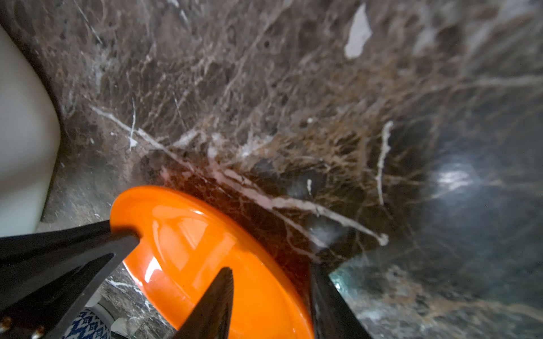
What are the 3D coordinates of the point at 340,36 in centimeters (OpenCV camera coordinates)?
(2.0, -3.5, 5.4)

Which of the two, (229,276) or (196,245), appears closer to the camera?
(229,276)

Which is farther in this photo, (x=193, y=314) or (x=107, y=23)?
(x=107, y=23)

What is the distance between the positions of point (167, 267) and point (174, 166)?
3.38 inches

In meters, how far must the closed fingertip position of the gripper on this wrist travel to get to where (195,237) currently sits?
0.053

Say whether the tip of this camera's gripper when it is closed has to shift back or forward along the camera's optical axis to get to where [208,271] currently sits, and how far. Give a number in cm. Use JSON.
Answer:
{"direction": "forward", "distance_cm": 3.3}

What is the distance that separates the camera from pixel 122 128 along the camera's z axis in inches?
4.45

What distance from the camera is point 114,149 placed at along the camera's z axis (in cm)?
12.5

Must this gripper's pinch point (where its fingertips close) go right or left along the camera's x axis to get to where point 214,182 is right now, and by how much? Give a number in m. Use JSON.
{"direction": "left", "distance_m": 0.029}

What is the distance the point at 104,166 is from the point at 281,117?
14.5 centimetres

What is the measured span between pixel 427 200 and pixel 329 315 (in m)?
0.048

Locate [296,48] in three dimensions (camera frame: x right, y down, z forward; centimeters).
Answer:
(0.8, -3.5, 6.0)

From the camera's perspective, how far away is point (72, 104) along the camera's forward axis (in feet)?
0.408

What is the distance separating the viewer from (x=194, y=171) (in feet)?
0.335

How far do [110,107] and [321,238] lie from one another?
0.438 ft

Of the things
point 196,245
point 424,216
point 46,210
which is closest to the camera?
point 424,216

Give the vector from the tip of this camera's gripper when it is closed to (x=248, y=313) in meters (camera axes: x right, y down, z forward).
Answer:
(-0.014, 0.038, 0.029)

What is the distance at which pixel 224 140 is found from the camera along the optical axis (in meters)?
0.086

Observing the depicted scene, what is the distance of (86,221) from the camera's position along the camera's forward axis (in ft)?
0.664

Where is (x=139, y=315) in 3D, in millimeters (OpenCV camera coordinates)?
(-189, 197, 271)

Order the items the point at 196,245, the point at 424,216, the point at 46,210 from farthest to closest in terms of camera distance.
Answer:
the point at 46,210 → the point at 196,245 → the point at 424,216

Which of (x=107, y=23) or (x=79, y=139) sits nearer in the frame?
(x=107, y=23)

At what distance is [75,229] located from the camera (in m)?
0.123

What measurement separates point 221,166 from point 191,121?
0.024 meters

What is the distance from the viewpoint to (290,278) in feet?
0.343

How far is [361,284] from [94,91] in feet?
0.563

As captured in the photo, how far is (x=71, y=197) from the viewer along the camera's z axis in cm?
19.3
